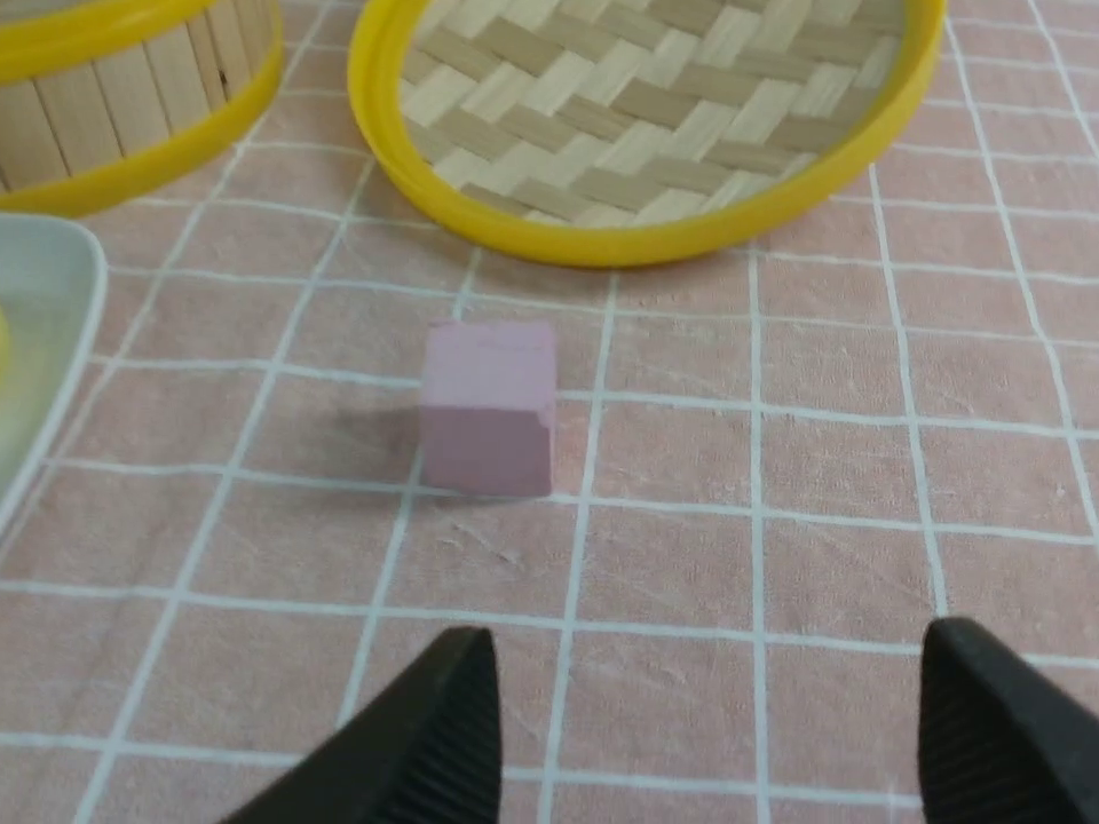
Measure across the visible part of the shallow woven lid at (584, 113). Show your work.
Physical size ≈ 17.5 cm
Opposite edges: (402, 113), (866, 113)
Apparent size = 866 - 402 = 464 px
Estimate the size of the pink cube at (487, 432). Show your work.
Physical size ≈ 4.7 cm
Opposite edges: (487, 494), (489, 323)
Apparent size = √((489 - 487)² + (494 - 323)²) = 171 px
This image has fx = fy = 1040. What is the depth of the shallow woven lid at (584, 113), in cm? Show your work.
Depth = focal length × physical size / apparent size = 1040 × 17.5 / 464 = 39.2 cm
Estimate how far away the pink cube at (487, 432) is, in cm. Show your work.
Depth = focal length × physical size / apparent size = 1040 × 4.7 / 171 = 28.6 cm
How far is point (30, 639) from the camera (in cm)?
24.6
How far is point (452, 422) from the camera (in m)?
0.264
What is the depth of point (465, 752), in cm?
10.2
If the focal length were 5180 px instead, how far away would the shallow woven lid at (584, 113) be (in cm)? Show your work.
Depth = focal length × physical size / apparent size = 5180 × 17.5 / 464 = 195.4 cm
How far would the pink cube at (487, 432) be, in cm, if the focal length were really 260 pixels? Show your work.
Depth = focal length × physical size / apparent size = 260 × 4.7 / 171 = 7.1 cm
